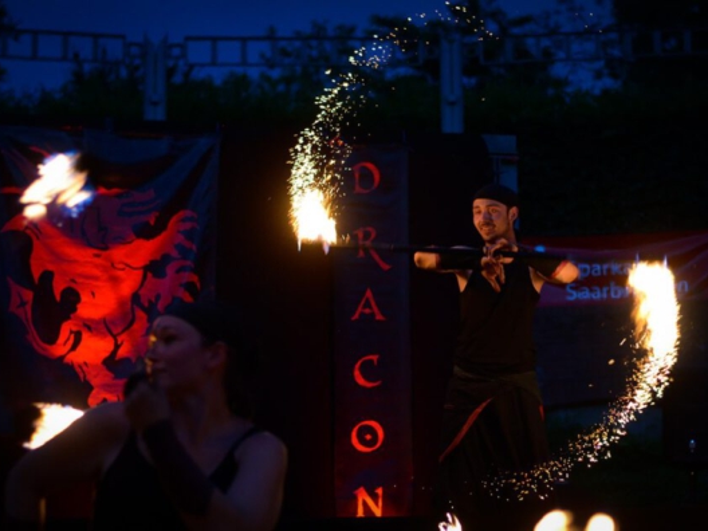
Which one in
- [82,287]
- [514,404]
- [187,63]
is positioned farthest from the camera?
[187,63]

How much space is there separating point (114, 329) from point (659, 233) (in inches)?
227

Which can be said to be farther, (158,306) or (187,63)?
(187,63)

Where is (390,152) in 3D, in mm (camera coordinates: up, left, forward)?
(727, -237, 5955)

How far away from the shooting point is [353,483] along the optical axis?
5.78m

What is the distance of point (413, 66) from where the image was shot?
34.7 feet

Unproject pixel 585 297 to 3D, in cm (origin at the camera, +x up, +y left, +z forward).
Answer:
(-32, -236, 947)

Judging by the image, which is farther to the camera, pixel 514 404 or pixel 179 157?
pixel 179 157

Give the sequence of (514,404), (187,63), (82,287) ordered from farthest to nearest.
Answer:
(187,63) > (82,287) > (514,404)

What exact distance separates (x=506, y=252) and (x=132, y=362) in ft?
7.88

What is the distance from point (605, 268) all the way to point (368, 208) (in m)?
4.44

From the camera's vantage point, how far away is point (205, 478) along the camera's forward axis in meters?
1.93

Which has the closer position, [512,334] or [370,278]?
[512,334]

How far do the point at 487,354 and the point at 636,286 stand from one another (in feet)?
18.4

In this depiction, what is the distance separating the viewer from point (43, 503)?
218 centimetres

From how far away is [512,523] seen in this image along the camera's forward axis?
4.30 metres

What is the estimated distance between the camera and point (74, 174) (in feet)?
18.5

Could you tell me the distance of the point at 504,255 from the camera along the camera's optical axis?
4.66m

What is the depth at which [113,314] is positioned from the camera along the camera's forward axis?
18.4 ft

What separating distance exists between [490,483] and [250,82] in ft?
26.1

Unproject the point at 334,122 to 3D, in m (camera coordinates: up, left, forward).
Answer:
(0.95, 0.13, 6.16)

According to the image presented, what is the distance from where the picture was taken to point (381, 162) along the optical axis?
595cm

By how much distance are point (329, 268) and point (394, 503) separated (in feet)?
4.99
